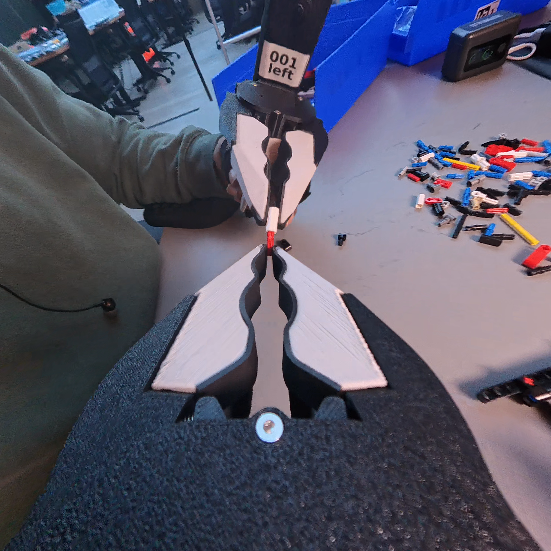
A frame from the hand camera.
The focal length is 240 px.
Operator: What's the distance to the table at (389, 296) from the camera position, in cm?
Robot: 22cm
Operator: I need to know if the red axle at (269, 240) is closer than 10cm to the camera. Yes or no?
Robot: no
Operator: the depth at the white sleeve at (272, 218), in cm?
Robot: 15cm
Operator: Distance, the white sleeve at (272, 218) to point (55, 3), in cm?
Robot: 602cm
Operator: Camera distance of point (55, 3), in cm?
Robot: 342cm
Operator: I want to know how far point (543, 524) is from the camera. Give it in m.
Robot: 0.13m
